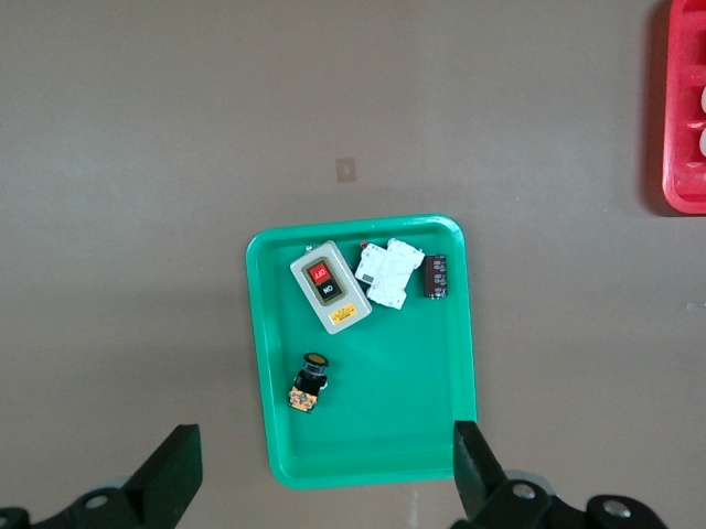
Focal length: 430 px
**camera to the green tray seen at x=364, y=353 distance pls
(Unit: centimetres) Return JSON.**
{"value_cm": 54.8}

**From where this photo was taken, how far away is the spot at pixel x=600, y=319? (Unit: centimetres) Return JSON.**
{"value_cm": 54.0}

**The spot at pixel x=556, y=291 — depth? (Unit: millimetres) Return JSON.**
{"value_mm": 538}

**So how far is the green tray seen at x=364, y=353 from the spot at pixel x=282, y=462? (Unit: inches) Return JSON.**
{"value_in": 6.8}

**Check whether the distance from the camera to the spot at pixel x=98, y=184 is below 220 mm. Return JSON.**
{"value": false}

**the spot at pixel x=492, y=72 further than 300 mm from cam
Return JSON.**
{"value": true}

